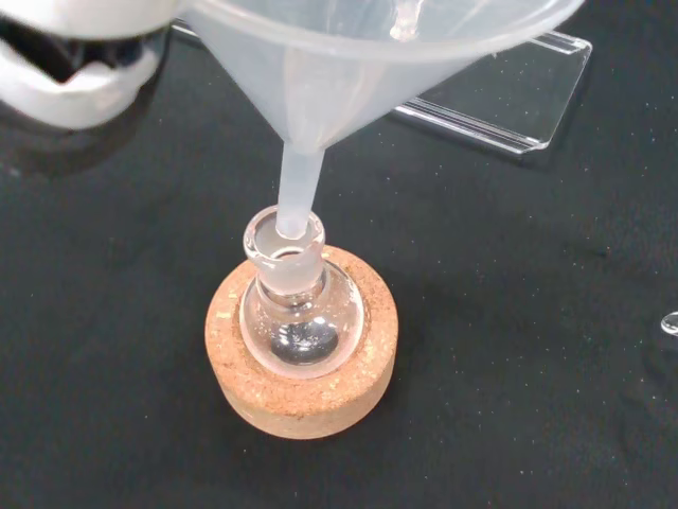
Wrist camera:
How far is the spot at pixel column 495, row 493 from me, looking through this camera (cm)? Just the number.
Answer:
25.6
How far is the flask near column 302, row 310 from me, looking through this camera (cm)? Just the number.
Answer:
24.0
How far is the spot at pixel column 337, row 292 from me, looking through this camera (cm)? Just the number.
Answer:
25.1
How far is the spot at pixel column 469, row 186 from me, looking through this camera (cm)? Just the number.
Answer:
34.0
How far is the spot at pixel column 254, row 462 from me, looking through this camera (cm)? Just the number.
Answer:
26.1
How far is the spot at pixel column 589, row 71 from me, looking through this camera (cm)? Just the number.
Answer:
39.0
